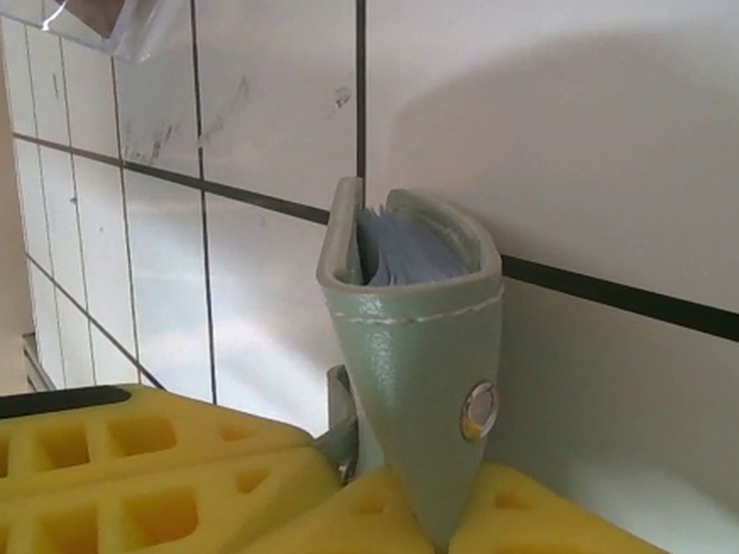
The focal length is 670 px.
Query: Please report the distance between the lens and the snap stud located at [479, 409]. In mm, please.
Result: Approx. 77mm
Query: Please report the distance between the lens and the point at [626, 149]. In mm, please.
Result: Approx. 96mm
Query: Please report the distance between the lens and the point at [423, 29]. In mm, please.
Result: Approx. 130mm
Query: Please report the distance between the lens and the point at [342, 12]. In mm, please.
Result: Approx. 153mm
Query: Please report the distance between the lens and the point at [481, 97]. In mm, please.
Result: Approx. 120mm
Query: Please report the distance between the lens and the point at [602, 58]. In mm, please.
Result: Approx. 97mm
